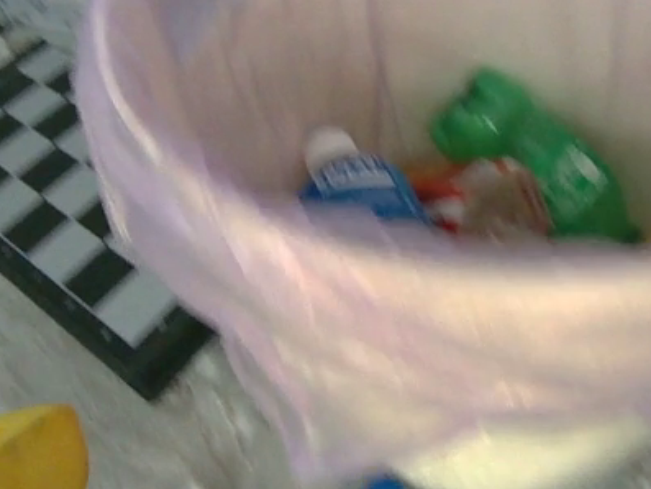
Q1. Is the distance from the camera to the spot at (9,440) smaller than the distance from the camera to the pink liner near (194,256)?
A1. Yep

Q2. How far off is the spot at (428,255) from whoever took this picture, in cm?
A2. 12.6cm

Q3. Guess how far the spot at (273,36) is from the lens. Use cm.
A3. 30.0cm

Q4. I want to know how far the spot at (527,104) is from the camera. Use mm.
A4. 372mm

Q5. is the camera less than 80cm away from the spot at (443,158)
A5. Yep

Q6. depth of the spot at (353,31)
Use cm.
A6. 33.5cm

